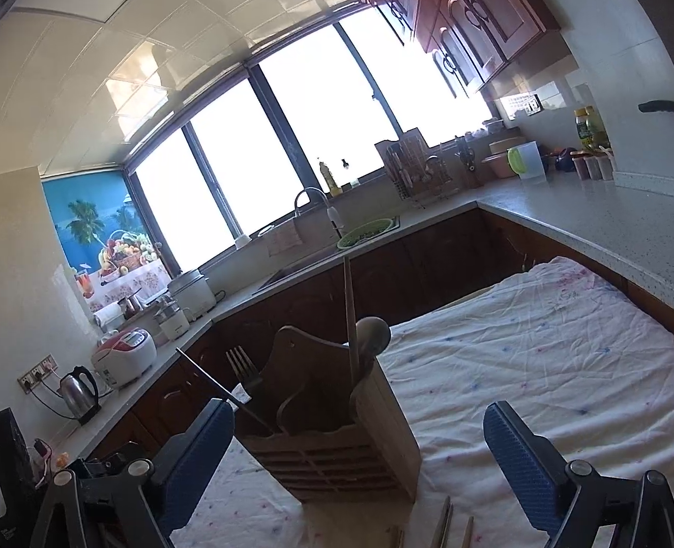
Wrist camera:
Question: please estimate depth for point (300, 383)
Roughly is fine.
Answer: Point (300, 383) lies at roughly 0.29 meters from the camera.

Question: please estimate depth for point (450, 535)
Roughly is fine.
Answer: Point (450, 535) lies at roughly 0.18 meters from the camera.

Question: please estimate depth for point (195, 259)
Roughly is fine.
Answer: Point (195, 259) lies at roughly 2.33 meters from the camera.

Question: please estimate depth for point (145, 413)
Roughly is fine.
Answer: Point (145, 413) lies at roughly 0.96 meters from the camera.

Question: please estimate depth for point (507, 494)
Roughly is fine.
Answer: Point (507, 494) lies at roughly 0.18 meters from the camera.

